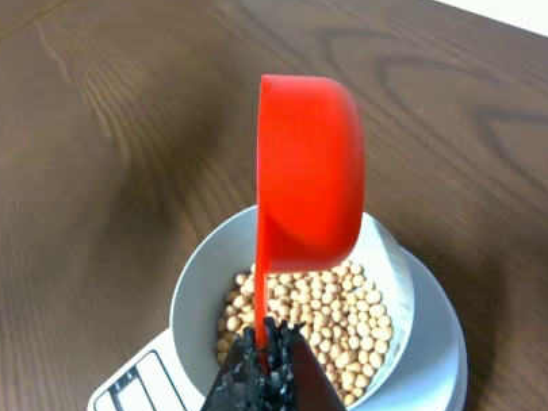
Q1. Using depth, how far is the surface at (483, 53) from the surface at (430, 202), in cm? Round it.
A1. 17 cm

Q2. Please tell me the depth of the surface at (307, 333) as seen from the camera. Give it in cm. Round it.
A2. 23 cm

Q3. Roughly how far is the surface at (353, 83) from the surface at (111, 92) in the actual scene, in cm? Round it.
A3. 30 cm

Q4. Tell which is farther away: the surface at (236, 352) or the surface at (483, 53).
A4. the surface at (483, 53)

Q5. Next: the surface at (111, 92) or the surface at (353, 83), which is closer to the camera?
A5. the surface at (353, 83)

Q6. The surface at (430, 202) vs the surface at (221, 257), which is nearer the lens?
A6. the surface at (221, 257)

Q7. How far is the surface at (236, 352) located from the surface at (221, 257), in cm? Round it.
A7. 16 cm

